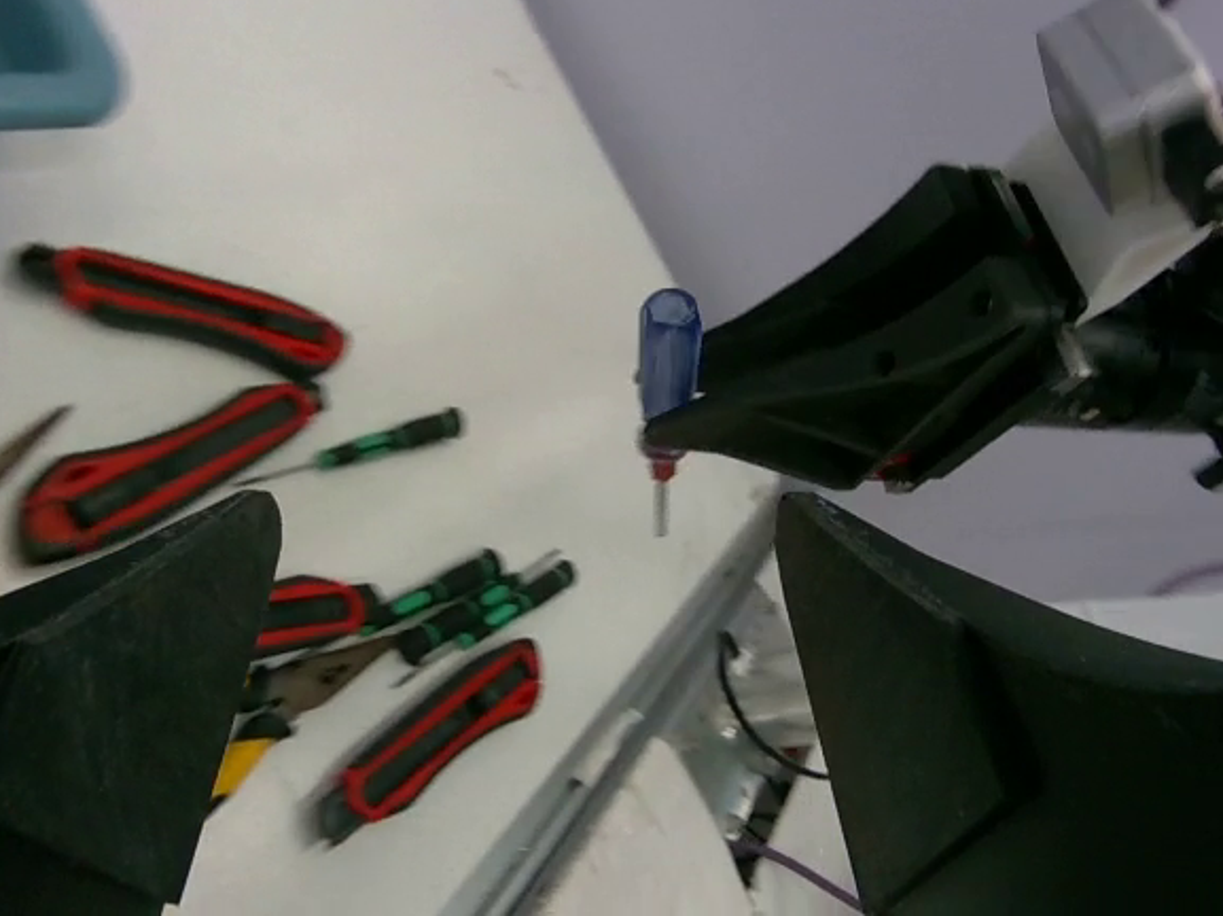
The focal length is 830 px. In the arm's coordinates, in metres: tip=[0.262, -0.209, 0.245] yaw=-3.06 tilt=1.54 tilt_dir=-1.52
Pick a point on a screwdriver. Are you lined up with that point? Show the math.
Screwdriver: pixel (431, 429)
Where the gripper would land if lowered straight down: (43, 761)
Error right in the image ≈ 0.132 m
Error up in the image ≈ 0.200 m
Image right, in the arm's axes = (cos(yaw), sin(yaw)) = (cos(-3.06), sin(-3.06)) = (-0.997, -0.082)
Image up, in the arm's axes = (-sin(yaw), cos(yaw)) = (0.082, -0.997)
Move = error right × image right + error up × image up = 0.132 × (-0.997, -0.082) + 0.200 × (0.082, -0.997) = (-0.115, -0.210) m
New position = tip + move = (0.262, -0.209) + (-0.115, -0.210) = (0.147, -0.419) m
Distance to move = √((-0.115)² + (-0.210)²) = 0.239 m
Lined up (within 0.02 m)? 0.239 ≥ 0.02, so no
